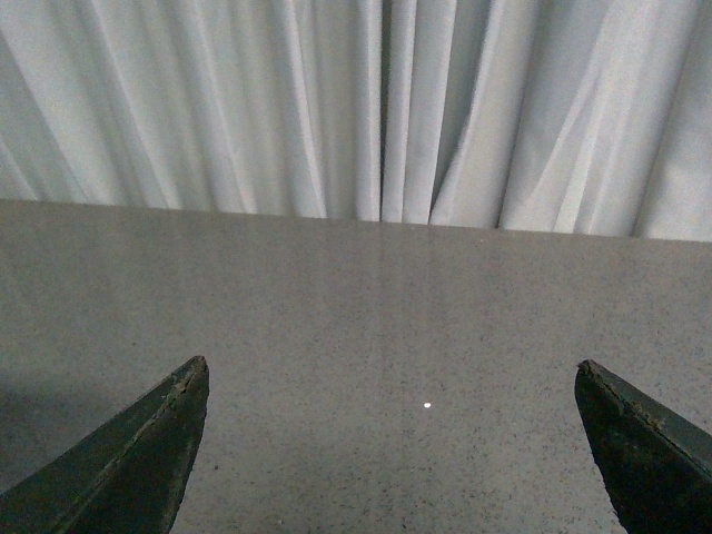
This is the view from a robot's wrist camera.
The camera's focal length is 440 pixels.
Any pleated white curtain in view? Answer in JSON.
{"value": true}

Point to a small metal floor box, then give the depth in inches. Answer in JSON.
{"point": null, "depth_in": null}

